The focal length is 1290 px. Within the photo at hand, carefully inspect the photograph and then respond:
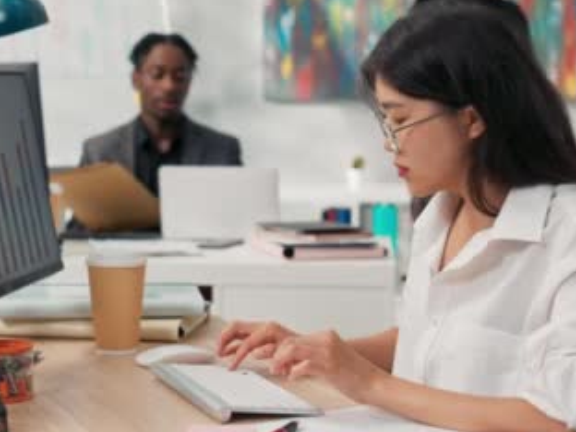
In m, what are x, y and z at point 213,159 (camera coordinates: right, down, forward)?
(-0.23, -0.18, 4.01)

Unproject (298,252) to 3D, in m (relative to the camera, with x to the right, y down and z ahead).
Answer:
(0.02, 0.08, 2.74)

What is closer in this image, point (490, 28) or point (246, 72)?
point (490, 28)

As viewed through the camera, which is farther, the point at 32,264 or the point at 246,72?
the point at 246,72

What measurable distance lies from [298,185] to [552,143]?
3.13m

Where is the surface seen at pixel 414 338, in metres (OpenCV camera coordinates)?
(0.16, 0.16, 1.67)

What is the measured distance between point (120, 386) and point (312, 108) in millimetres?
3237

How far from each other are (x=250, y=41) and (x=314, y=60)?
0.81 feet

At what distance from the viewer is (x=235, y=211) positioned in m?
3.02

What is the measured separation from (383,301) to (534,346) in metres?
1.31

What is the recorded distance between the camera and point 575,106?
15.5 feet

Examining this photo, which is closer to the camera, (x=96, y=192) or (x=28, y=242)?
(x=28, y=242)

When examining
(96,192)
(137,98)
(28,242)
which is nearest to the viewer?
(28,242)

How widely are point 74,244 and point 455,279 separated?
4.89 feet

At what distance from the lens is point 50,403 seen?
1.44m

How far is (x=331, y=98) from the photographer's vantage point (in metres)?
4.64

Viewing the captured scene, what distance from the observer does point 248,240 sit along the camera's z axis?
9.73ft

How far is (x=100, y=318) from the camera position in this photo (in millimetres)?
1730

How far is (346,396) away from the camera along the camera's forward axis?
143 cm

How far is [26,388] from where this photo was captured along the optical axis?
4.82 feet

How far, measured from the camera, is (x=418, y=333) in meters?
1.66

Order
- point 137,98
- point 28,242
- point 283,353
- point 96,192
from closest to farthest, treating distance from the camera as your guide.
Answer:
point 283,353, point 28,242, point 96,192, point 137,98

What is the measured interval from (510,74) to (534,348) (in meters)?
0.32
